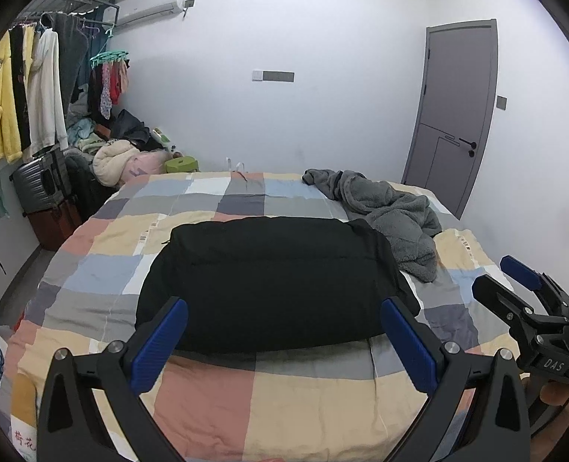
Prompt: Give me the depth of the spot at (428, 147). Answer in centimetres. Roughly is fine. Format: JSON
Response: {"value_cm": 165}

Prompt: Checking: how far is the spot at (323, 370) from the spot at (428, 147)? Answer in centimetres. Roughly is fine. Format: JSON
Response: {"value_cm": 204}

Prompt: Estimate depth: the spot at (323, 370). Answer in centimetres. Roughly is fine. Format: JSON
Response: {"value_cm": 38}

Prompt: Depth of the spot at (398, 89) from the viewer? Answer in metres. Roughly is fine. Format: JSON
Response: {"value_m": 1.61}

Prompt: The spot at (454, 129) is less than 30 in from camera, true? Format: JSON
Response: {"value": false}

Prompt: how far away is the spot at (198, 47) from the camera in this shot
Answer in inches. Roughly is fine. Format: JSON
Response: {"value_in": 52}

